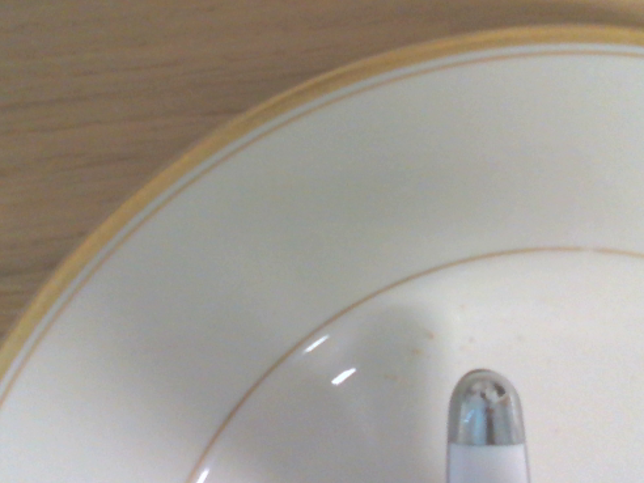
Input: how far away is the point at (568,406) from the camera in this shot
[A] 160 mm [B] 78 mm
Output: A
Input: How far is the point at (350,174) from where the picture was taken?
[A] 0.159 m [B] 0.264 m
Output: A
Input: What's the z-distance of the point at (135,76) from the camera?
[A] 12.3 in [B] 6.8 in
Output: B
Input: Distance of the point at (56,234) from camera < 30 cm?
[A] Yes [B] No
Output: A
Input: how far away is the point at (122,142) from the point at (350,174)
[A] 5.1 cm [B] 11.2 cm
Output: A
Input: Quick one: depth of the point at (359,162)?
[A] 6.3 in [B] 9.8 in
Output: A
